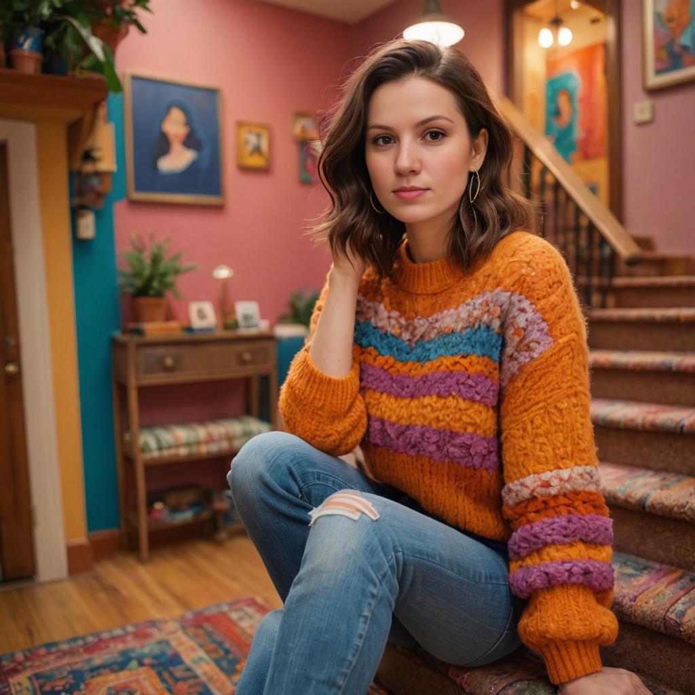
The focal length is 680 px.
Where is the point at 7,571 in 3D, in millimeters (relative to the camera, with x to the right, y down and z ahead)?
(-1304, 860, 2613)

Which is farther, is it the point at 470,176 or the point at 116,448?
the point at 116,448

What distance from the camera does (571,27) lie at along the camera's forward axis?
4719 mm

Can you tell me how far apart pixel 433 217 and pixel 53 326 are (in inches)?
78.7

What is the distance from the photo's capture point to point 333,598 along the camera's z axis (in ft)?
2.88

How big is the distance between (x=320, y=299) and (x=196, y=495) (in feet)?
6.71

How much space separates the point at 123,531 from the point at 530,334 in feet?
7.99

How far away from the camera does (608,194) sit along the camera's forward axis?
3.77 m

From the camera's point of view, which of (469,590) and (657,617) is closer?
(469,590)

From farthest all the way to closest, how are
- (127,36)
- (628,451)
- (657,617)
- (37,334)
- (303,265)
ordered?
(303,265)
(127,36)
(37,334)
(628,451)
(657,617)

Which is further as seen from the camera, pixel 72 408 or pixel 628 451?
pixel 72 408

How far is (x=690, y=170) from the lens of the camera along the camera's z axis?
3369mm

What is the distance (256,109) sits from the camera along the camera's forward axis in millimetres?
3586

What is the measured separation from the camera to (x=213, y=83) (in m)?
3.42

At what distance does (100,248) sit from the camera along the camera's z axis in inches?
113

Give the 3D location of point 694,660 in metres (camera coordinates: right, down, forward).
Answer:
(0.61, 0.55, 1.19)

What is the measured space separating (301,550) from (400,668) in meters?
0.41

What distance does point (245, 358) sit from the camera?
123 inches

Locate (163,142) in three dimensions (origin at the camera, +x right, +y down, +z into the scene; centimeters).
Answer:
(-88, -97, 325)

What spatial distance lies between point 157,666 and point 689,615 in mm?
1391

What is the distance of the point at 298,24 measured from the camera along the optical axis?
12.4 feet

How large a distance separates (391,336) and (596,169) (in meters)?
3.77

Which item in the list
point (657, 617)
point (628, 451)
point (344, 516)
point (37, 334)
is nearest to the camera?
point (344, 516)
